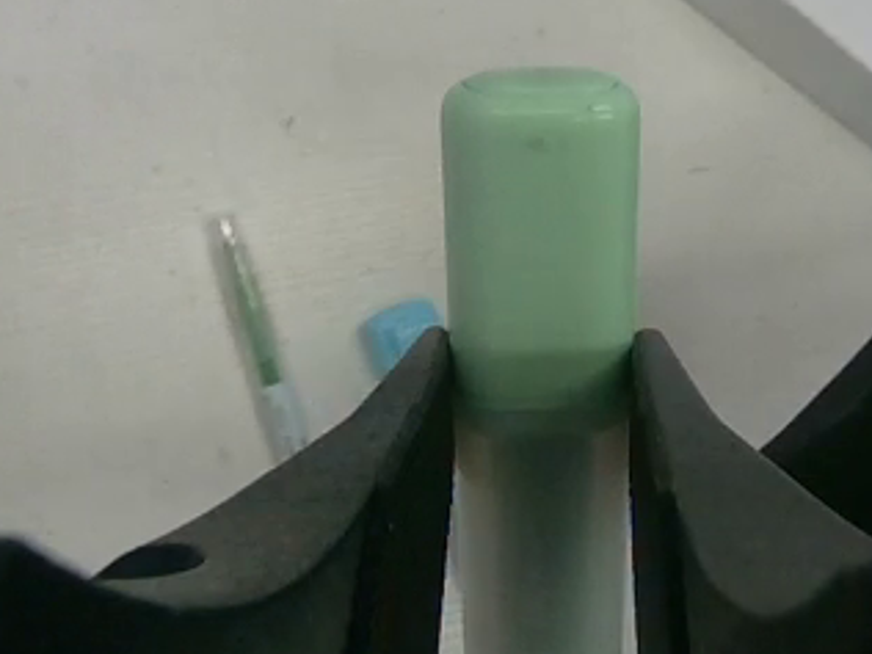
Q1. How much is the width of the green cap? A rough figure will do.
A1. 1 inch

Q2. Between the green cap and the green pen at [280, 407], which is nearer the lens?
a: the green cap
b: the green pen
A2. a

